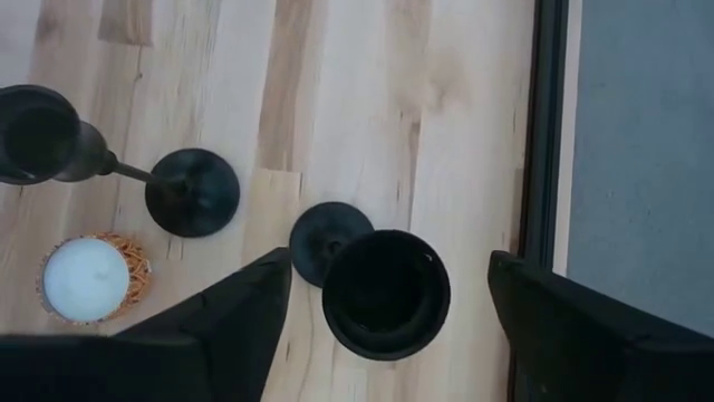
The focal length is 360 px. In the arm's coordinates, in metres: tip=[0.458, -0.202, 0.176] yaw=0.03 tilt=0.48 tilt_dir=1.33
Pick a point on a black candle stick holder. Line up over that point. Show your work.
Black candle stick holder: at (375, 268)
Going straight down, the gripper lands at: (392, 264)
Gap right in the image ≈ -0.008 m
Gap up in the image ≈ 0.000 m
Image right, in the arm's axes = (cos(yaw), sin(yaw)) = (cos(0.03), sin(0.03)) = (1.000, 0.030)
Image up, in the arm's axes = (-sin(yaw), cos(yaw)) = (-0.030, 1.000)
Move = gap right · image right + gap up · image up = -0.008 · (1.000, 0.030) + 0.000 · (-0.030, 1.000) = (-0.008, 0.000) m
Goal = tip + move = (0.458, -0.202) + (-0.008, 0.000) = (0.450, -0.202) m
Length of the move = √((-0.008)² + 0.000²) = 0.008 m
Lined up to begin with (within 0.02 m)? 0.008 < 0.02, so yes
